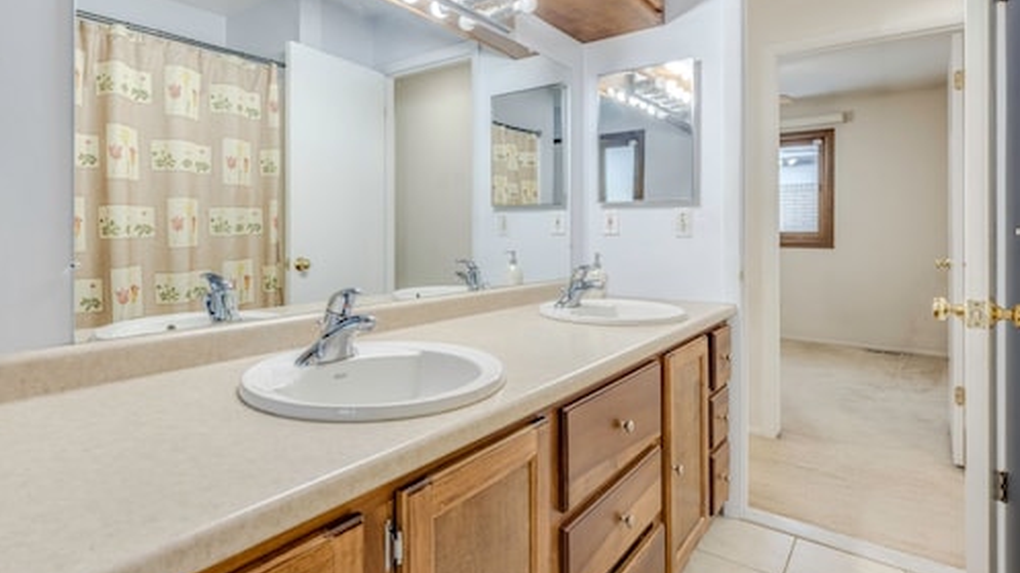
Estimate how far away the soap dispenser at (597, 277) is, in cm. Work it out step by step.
Edges: (595, 252), (599, 297)
Physical span ≈ 15.4 cm
Apparent span = √((599 - 595)² + (297 - 252)²) = 45 px
Focal length ≈ 550 px
Depth = focal length × physical span / apparent span = 550 × 15.4 / 45 = 188.2 cm
